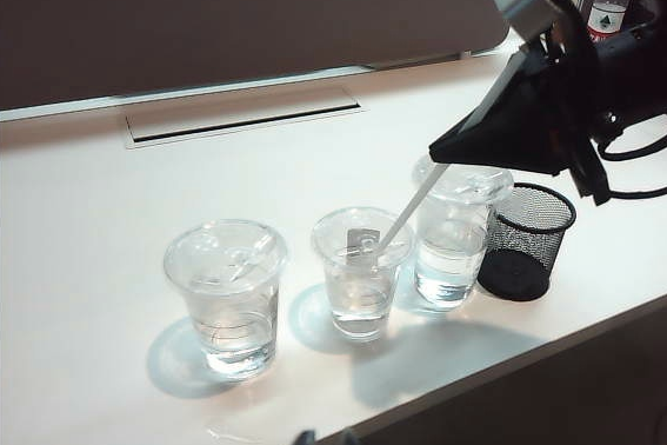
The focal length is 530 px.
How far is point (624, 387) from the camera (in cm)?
140.4
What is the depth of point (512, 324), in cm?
56.0
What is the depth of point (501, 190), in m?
0.492
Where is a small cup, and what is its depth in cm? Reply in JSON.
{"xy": [225, 265], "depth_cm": 42.3}
